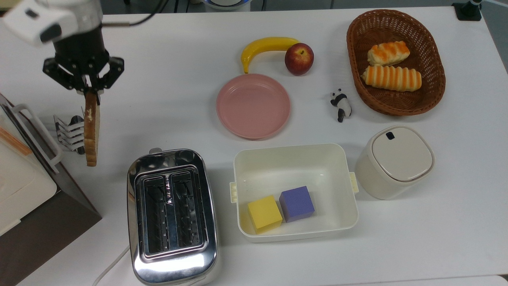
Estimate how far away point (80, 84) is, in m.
0.620
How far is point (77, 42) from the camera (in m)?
0.529
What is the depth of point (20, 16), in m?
0.467
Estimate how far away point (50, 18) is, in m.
0.469
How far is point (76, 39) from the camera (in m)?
0.524
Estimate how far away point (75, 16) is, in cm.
48.8
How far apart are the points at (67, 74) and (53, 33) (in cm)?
15.3
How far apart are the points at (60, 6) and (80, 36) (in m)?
0.056
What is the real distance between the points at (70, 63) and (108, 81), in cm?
6.8
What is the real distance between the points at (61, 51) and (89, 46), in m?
0.043
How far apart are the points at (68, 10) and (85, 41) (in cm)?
6.3
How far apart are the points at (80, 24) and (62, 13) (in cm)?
3.1
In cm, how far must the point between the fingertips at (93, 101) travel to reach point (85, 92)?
3.6
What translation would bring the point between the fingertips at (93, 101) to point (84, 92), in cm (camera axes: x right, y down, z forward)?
-0.1, -1.2, -3.5
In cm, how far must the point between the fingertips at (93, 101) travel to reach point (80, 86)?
5.3
